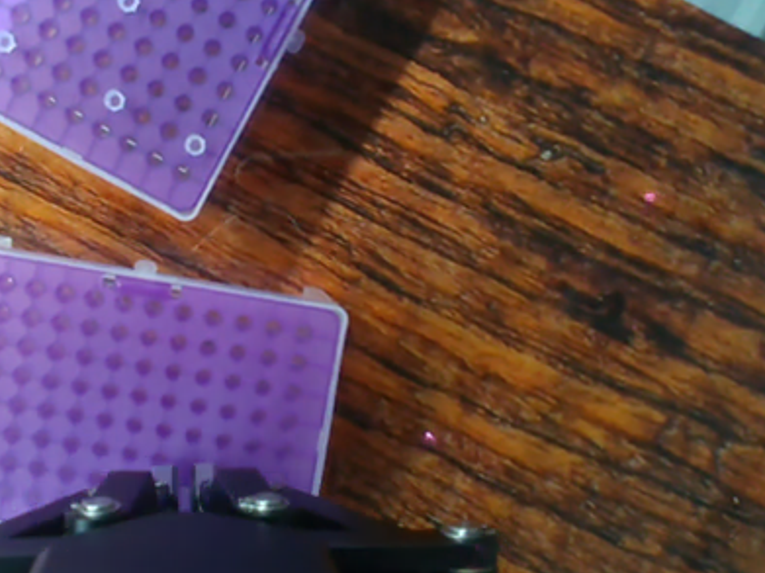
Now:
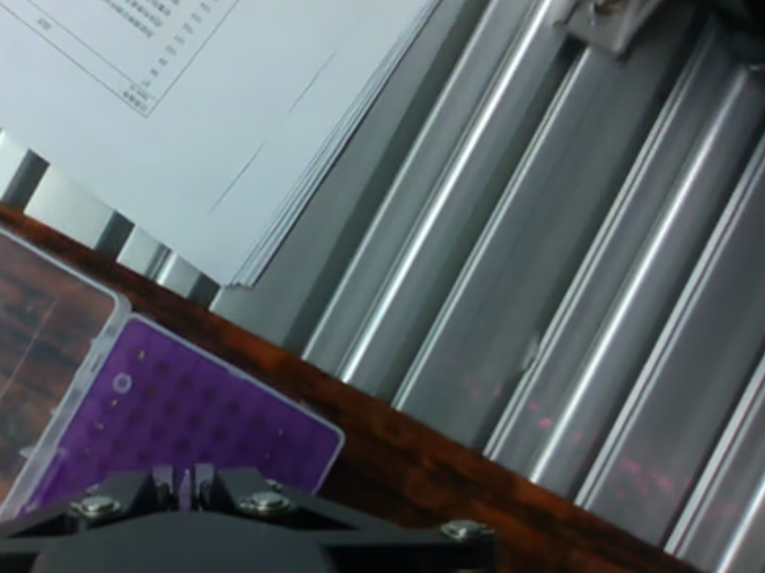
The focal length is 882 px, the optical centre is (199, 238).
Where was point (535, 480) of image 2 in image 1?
out of view
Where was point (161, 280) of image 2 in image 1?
out of view
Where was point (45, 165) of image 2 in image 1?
out of view
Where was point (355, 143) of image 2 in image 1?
out of view
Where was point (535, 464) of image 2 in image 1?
out of view
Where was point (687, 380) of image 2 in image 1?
out of view
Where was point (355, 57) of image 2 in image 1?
out of view
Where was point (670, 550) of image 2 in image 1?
out of view
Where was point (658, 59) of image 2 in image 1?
out of view
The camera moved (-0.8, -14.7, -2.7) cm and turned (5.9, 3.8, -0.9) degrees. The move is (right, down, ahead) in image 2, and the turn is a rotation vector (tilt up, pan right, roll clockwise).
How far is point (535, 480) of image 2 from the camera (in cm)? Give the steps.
Same point in image 1: out of view, so can't triangulate
Depth ≈ 33.5 cm
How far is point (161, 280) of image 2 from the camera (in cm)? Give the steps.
Same point in image 1: out of view, so can't triangulate
Depth ≈ 33.4 cm
